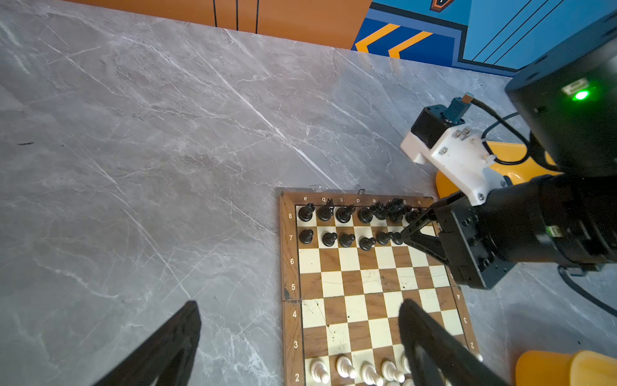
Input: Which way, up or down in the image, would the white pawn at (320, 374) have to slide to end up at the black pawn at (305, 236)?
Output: up
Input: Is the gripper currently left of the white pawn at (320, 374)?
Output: yes
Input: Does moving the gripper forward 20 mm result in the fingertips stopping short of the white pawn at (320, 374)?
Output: yes
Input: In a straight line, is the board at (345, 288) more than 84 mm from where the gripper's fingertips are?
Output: yes
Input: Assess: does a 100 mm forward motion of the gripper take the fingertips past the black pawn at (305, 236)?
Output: no
